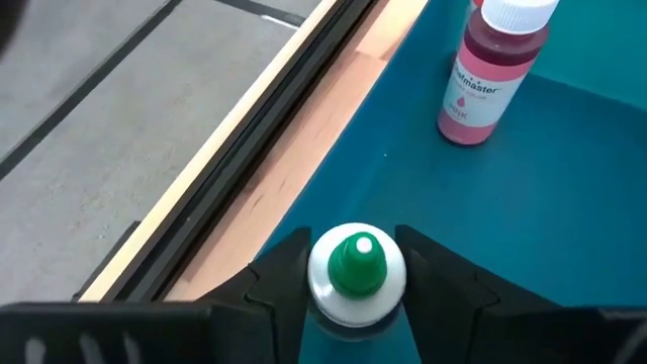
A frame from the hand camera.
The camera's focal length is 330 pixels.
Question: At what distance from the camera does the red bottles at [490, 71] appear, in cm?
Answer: roughly 15.2 centimeters

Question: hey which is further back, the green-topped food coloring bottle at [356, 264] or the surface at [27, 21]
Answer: the surface at [27, 21]

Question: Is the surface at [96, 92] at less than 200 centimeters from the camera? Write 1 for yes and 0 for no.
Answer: 1

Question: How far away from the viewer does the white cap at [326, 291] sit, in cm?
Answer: roughly 8.6 centimeters

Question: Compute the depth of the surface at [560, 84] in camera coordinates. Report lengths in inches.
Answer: roughly 8.5 inches

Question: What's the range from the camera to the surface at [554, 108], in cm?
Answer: roughly 21.0 centimeters

